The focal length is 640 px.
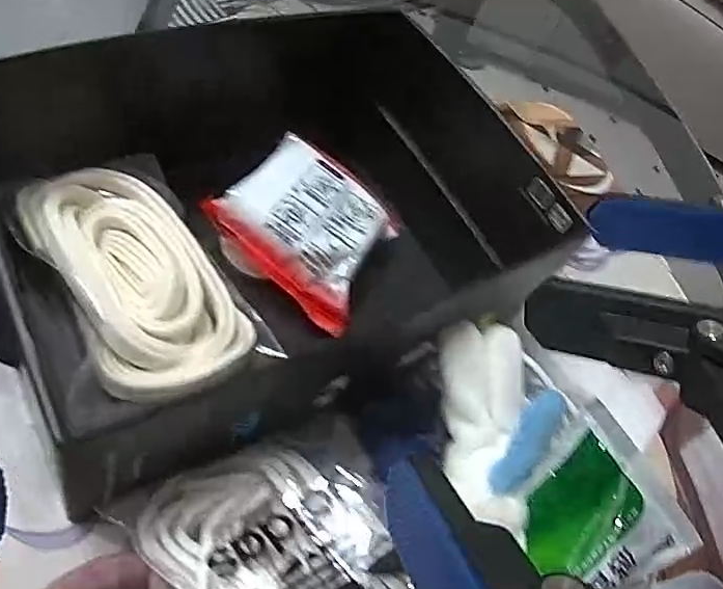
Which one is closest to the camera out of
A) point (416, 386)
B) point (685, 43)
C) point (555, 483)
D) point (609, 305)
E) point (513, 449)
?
point (609, 305)

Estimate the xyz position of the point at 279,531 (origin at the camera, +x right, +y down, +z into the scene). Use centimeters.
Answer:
(-1.8, 5.8, 14.9)

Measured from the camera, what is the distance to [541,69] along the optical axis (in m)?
0.441

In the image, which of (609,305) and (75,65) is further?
(75,65)

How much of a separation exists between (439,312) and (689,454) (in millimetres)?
182

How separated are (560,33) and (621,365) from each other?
0.448m

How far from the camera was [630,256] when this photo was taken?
31.8 cm

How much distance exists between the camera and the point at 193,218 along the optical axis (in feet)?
0.720

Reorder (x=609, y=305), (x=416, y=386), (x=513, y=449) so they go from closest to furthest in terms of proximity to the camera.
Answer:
(x=609, y=305)
(x=513, y=449)
(x=416, y=386)

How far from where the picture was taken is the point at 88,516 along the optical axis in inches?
6.20

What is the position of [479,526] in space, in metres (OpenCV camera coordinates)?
(0.020, 0.035, 0.093)

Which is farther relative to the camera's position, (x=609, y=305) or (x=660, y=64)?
(x=660, y=64)

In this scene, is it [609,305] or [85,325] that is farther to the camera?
[85,325]

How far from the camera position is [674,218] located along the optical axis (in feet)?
0.600

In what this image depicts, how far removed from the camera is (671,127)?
456 millimetres

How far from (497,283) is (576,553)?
8.9cm

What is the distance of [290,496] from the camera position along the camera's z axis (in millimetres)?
157

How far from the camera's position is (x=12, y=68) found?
5.99 inches

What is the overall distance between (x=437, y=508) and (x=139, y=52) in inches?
6.08

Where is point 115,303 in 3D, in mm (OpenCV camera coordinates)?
(-70, 3, 172)

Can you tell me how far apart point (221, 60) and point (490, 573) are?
176 mm

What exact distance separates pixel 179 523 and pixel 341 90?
171 millimetres

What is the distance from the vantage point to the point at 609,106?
456mm
